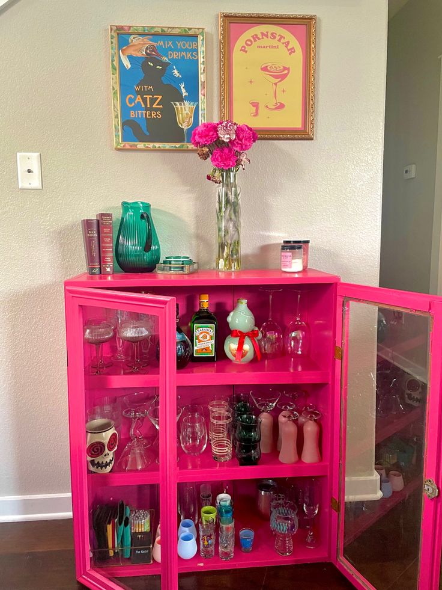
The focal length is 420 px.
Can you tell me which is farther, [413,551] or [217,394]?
[217,394]

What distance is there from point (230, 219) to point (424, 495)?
1047 millimetres

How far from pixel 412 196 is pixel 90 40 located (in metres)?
2.13

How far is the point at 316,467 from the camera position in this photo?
147 cm

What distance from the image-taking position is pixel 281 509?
4.99ft

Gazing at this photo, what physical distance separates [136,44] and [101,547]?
5.92 feet

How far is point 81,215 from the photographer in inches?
64.9

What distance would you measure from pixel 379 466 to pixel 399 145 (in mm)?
2270

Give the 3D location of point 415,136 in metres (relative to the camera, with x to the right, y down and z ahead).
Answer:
(1.24, -1.01, 2.67)

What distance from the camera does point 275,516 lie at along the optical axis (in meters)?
1.51

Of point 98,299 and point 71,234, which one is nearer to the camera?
point 98,299

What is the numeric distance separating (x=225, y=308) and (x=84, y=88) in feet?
3.29

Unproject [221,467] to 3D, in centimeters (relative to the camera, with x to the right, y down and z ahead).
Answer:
(0, 59, 144)

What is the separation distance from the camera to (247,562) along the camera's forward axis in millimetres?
1474

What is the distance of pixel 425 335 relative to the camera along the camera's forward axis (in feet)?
3.58

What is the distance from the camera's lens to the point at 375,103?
1.65 meters

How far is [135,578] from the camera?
4.51 feet

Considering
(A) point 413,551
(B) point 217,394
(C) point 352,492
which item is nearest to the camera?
(A) point 413,551

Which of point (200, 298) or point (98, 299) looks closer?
point (98, 299)

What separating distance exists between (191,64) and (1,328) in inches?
50.2

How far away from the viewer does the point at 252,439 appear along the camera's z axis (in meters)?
1.48

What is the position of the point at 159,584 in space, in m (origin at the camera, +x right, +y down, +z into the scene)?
(-0.19, 0.89, 1.28)

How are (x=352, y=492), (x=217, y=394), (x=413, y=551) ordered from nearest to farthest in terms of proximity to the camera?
(x=413, y=551), (x=352, y=492), (x=217, y=394)
